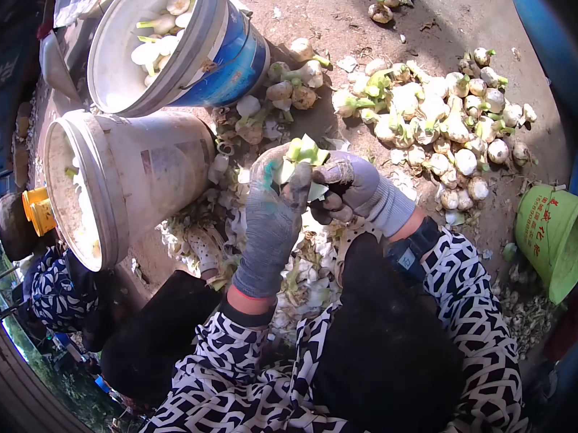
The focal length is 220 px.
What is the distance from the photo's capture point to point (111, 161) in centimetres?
23.8

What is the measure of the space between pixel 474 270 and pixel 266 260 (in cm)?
28.7

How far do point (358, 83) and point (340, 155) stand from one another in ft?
0.832

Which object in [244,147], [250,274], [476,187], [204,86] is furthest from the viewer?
[244,147]

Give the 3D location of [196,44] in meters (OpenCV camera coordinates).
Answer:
(-0.107, -0.207, 0.190)

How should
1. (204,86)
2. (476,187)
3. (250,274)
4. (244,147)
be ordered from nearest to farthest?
(250,274) < (204,86) < (476,187) < (244,147)

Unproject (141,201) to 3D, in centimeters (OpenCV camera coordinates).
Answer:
(-25.1, -2.5, 32.0)

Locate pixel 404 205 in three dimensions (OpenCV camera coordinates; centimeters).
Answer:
(15.3, -1.4, 26.5)

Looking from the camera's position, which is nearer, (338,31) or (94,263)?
(94,263)

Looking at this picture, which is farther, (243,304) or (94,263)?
(94,263)

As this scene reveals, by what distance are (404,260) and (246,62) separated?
0.410 metres

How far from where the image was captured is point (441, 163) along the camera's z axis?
1.266ft

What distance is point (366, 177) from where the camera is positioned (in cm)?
24.2

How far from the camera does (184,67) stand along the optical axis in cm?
20.6

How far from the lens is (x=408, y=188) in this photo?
45.9 cm

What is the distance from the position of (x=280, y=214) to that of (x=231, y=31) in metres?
0.293

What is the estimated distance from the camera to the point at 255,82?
419 millimetres

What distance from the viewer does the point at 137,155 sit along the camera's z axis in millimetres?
299

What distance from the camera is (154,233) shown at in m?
0.733

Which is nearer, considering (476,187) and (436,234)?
(436,234)

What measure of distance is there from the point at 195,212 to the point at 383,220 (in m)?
0.491

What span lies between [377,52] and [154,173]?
1.730 feet

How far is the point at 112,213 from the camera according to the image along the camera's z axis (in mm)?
249
